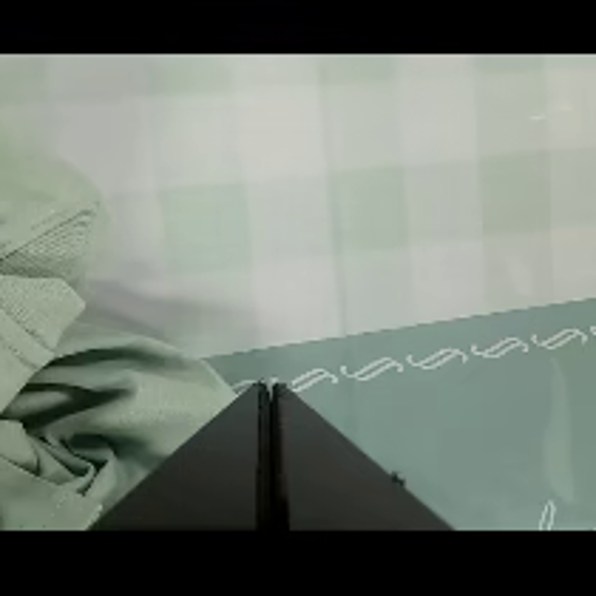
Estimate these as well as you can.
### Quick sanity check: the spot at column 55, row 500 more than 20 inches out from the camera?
No

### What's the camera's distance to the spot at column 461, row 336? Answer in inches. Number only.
13.8

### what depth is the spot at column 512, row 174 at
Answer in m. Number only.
0.348

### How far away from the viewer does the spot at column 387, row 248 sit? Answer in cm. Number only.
33.4

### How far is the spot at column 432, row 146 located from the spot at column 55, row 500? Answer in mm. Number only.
241

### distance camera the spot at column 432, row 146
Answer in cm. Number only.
33.5

